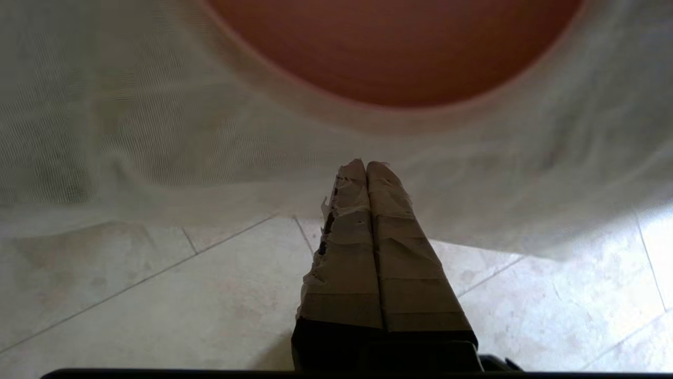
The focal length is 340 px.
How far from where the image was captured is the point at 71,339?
562 millimetres

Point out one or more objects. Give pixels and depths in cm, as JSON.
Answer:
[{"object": "pale tiled floor", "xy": [132, 295], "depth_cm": 57.6}]

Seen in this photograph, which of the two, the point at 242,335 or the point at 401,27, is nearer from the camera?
the point at 401,27

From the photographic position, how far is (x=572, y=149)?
214 millimetres

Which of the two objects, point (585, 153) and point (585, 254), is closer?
point (585, 153)

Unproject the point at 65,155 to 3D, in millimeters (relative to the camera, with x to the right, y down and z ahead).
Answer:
(-117, -17, 146)

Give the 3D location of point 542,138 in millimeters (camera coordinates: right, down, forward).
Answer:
(122, -34, 202)

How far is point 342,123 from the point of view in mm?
164

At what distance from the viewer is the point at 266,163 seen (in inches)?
6.64

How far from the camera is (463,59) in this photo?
0.168 metres

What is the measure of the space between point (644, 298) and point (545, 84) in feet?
3.163

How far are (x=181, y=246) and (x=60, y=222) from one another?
44.5 centimetres

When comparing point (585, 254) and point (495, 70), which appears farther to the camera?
point (585, 254)

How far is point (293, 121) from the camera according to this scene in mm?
160

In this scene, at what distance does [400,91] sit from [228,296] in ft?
1.805

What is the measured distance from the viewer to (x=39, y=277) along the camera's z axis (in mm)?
546

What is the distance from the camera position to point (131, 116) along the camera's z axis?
5.74 inches

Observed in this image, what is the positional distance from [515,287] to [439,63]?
2.370ft
